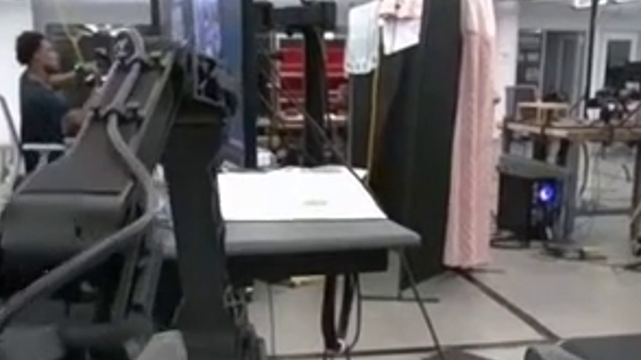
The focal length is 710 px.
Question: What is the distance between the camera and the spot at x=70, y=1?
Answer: 4.54 metres.

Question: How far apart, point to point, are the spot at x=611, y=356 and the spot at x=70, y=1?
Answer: 3.73 metres.

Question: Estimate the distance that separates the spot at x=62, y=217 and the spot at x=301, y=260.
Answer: 0.70 metres.

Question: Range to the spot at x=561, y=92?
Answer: 4.97 metres.

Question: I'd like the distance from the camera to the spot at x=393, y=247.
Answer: 1.07 metres.

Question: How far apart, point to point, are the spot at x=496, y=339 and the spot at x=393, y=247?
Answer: 2.16 metres.

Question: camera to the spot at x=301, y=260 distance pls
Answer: 1.04 metres.

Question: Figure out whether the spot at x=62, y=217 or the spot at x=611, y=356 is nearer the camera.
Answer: The spot at x=62, y=217.

